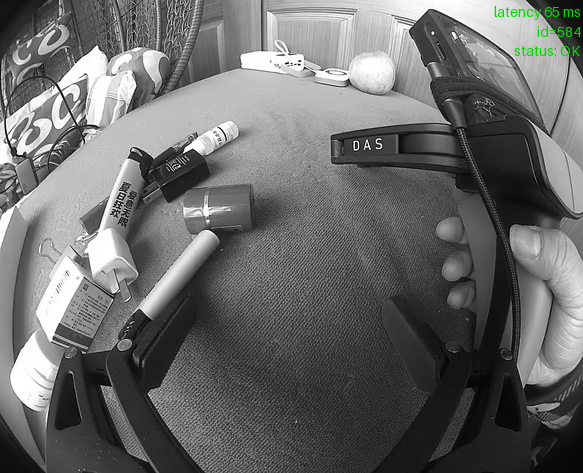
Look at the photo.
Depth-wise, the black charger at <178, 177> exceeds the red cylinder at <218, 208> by 2 cm.
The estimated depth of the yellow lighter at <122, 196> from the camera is 13 cm.
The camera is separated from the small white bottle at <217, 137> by 18 cm.
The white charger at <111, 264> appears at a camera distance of 10 cm.
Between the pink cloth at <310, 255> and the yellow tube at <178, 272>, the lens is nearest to the yellow tube.
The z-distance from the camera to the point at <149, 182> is 15 cm.
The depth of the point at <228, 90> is 31 cm.
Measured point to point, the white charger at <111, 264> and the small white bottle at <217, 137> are 14 cm apart.
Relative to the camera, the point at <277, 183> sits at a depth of 17 cm.
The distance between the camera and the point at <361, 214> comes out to 15 cm.
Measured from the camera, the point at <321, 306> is 11 cm away.
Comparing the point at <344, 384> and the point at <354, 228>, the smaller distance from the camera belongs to the point at <344, 384>.
